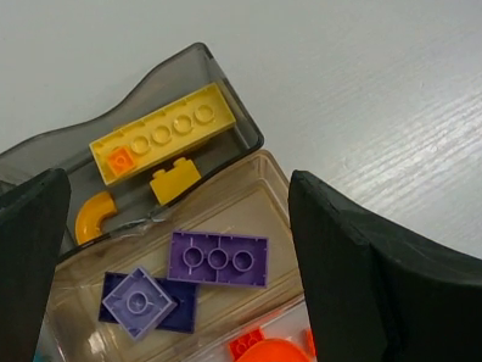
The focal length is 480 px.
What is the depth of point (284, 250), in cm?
32.2
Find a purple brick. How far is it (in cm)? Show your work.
Location: (206, 259)
Edges: (170, 255), (267, 262)
Apparent size = √((267 - 170)² + (262 - 255)²) = 97 px
True size ≈ 6.2 cm
Distance = focal length · true size / apparent size = 480 · 6.2 / 97 = 30.7 cm
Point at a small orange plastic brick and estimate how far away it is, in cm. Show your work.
Location: (254, 335)
Edges: (231, 353), (261, 332)
Apparent size = √((261 - 231)² + (353 - 332)²) = 37 px
True size ≈ 2.3 cm
Distance = focal length · true size / apparent size = 480 · 2.3 / 37 = 29.8 cm
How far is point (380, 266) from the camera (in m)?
0.077
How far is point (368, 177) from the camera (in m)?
0.328
